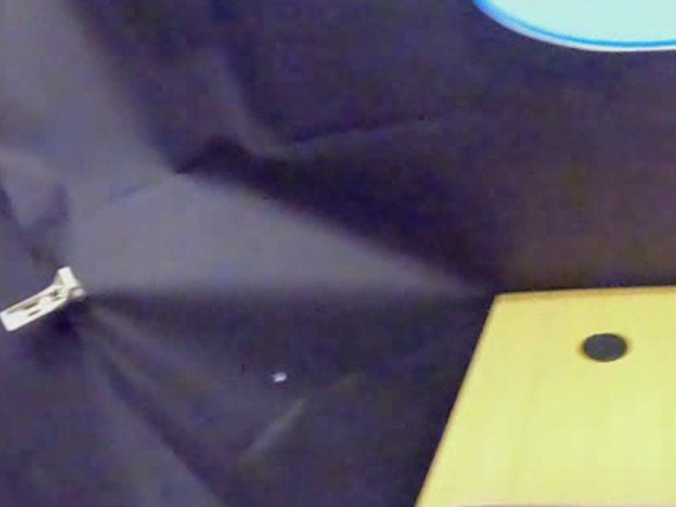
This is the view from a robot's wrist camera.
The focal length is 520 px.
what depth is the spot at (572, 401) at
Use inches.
Roughly 14.1 in from the viewpoint.
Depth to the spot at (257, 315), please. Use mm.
It's roughly 547 mm from the lens.
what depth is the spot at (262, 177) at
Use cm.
51.8 cm.
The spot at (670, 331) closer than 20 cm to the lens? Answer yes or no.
no
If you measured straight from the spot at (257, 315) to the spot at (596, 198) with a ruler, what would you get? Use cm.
Close to 36.9 cm.
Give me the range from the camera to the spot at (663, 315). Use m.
0.423 m, roughly.
